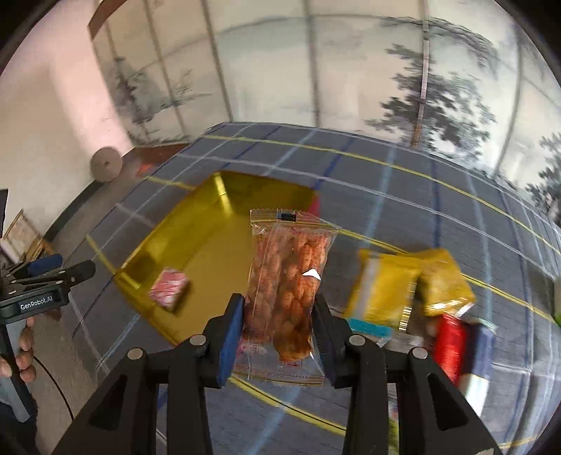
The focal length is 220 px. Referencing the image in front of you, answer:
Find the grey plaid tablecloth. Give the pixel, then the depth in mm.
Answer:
(403, 196), 310 mm

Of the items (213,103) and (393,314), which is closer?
(393,314)

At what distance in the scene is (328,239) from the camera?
118mm

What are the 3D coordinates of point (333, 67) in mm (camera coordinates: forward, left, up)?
(679, -248, 759)

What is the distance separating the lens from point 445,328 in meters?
0.151

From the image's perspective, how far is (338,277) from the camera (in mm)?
236

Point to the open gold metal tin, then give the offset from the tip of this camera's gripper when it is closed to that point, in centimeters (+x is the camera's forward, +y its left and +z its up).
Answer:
(210, 228), offset (18.5, 10.0, 5.8)

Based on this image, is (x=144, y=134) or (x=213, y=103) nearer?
(x=213, y=103)

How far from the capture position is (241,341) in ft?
0.328

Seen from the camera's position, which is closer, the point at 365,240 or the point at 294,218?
the point at 294,218

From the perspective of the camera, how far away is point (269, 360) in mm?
96

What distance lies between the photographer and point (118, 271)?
0.708ft

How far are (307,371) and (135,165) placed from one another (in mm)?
2960

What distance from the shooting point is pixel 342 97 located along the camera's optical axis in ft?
2.553

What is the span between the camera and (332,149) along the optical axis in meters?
0.428

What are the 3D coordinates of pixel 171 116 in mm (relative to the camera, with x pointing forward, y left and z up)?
(1248, 765, 920)

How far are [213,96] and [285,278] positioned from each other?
1297mm

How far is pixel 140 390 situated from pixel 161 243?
0.259 metres

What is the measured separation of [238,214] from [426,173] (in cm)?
38.2

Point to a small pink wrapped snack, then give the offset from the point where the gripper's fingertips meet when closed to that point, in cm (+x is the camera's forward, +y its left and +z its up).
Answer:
[170,289], offset (9.3, 12.2, -1.8)
